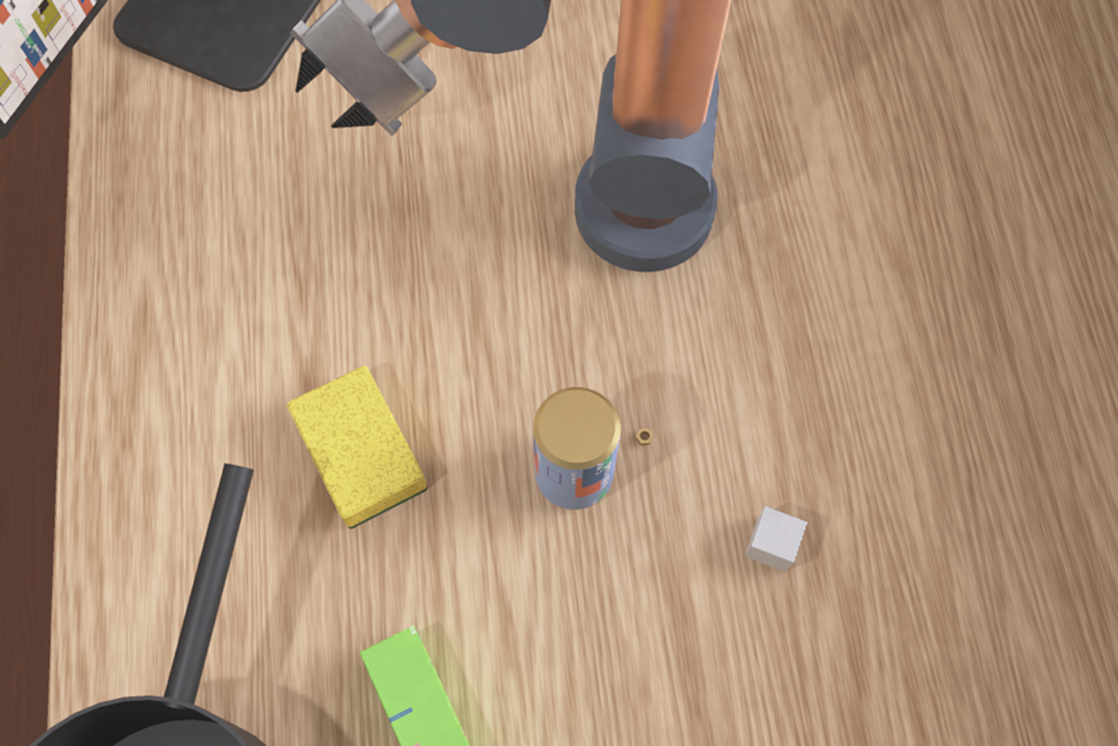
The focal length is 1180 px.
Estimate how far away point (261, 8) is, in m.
1.17
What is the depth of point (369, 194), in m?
1.10
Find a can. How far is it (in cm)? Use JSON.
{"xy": [576, 447], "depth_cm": 88.0}
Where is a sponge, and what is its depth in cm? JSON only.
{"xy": [357, 446], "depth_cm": 96.9}
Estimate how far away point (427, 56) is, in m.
1.16
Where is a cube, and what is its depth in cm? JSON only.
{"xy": [776, 539], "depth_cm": 94.4}
